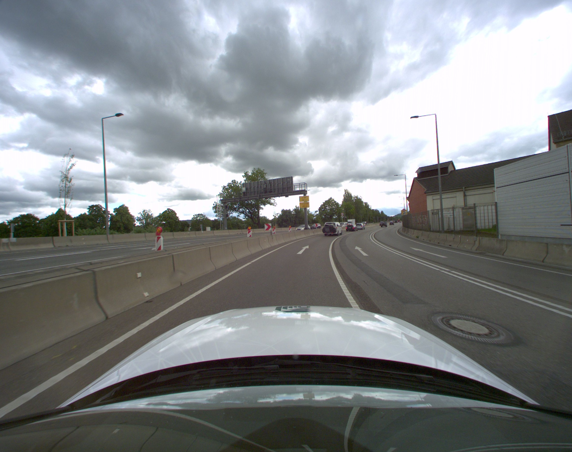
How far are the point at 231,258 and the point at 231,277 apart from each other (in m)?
2.77

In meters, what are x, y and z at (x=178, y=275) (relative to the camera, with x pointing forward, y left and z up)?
(5.59, 2.91, -1.31)

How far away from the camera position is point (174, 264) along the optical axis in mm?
5567

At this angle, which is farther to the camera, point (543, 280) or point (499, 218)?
point (499, 218)

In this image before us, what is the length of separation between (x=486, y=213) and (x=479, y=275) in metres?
19.8

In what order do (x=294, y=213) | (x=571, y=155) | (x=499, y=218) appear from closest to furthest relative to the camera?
(x=571, y=155) → (x=499, y=218) → (x=294, y=213)

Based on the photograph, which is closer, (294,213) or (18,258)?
(18,258)

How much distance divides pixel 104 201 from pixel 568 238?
30340 millimetres

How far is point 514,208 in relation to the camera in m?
12.0

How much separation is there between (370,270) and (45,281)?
7569mm

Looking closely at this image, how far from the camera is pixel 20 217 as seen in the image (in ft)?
254

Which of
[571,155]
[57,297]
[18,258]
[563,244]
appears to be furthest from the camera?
[18,258]

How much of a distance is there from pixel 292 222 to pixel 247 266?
55835 mm

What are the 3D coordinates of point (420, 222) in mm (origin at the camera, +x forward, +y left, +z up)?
(24118, -14666, 269)

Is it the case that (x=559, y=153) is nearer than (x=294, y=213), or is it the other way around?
(x=559, y=153)

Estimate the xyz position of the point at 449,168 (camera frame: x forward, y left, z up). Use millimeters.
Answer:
(30762, -22881, 8039)

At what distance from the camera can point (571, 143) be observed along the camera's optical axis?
9046 mm

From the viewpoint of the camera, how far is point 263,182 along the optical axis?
33.6 metres

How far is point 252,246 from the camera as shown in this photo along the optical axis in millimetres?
12314

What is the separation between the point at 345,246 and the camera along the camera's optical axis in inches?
603

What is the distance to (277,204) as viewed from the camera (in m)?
52.8

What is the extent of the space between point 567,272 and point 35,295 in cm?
1318

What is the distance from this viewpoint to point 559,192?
9566 mm
